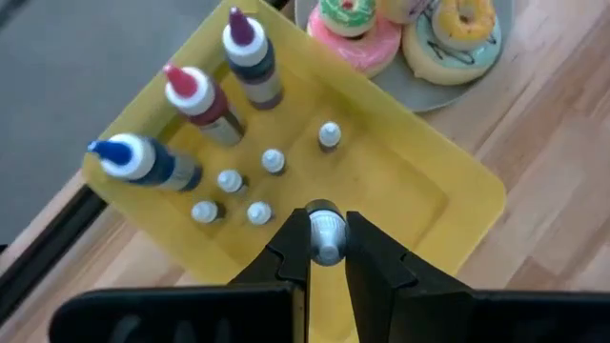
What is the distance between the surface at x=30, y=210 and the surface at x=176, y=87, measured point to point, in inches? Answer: 52.7 inches
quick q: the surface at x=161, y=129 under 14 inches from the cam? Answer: Yes
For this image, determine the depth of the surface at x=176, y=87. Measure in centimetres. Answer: 18.1 centimetres
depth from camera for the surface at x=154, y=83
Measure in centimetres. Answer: 22.7 centimetres
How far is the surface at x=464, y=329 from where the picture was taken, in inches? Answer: 1.5 inches
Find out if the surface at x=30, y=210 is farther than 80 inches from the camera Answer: No
